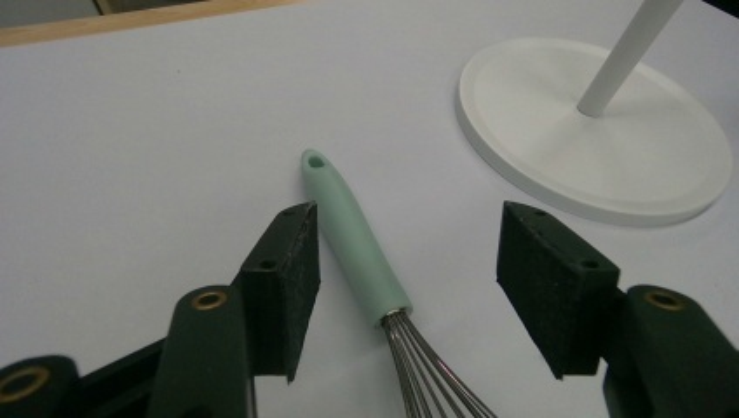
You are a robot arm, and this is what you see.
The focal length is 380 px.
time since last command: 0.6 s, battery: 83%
Please tell me the depth of the handle located at (352, 239) as seen from the camera. (Unit: inches) Round it.
=> Close to 8 inches.
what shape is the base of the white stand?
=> round and flat, like a disc
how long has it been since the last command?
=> it's been 0.6 s since the last command.
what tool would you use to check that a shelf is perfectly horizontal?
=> a spirit level
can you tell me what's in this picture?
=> a whisk with a pale green handle is lying on a white surface near a white stand, with the dark jaws of a gripper in front.
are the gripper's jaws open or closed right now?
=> they're open
